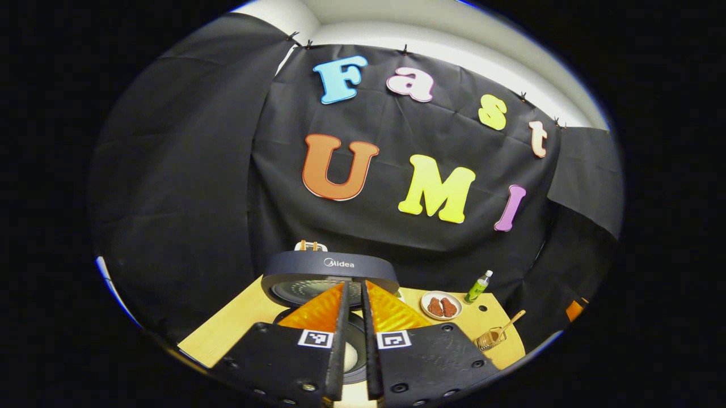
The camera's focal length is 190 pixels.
dist pixel (468, 216) to pixel (309, 97) (inches) = 38.1
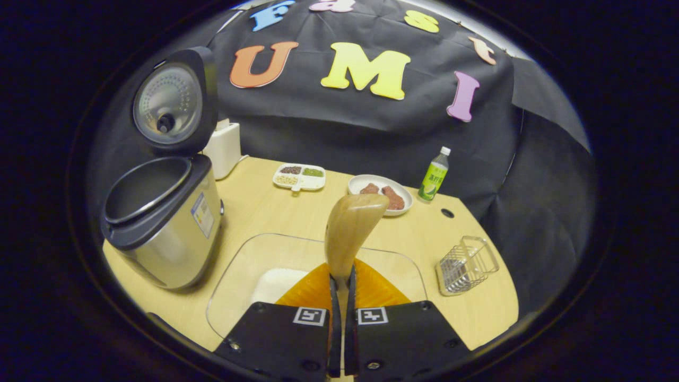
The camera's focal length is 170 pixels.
dist pixel (316, 314) to pixel (414, 207) (inches) = 20.0
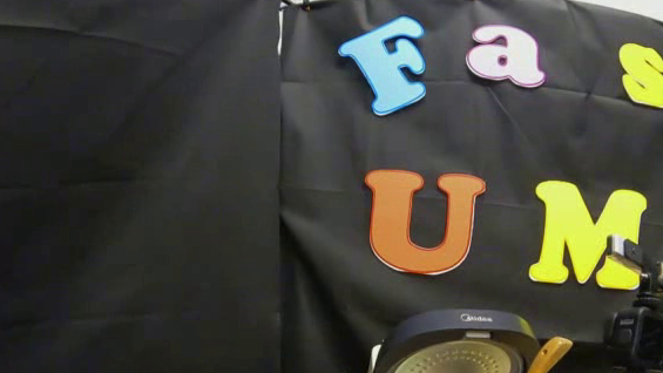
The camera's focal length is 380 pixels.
dist pixel (533, 275) to pixel (311, 262) (inches) = 23.7
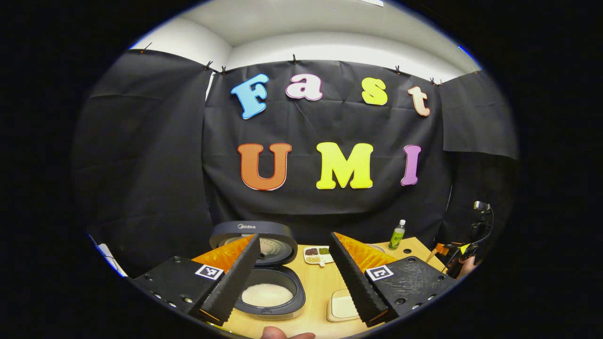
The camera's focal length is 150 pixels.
dist pixel (294, 172) to pixel (221, 109) (inches) = 25.7
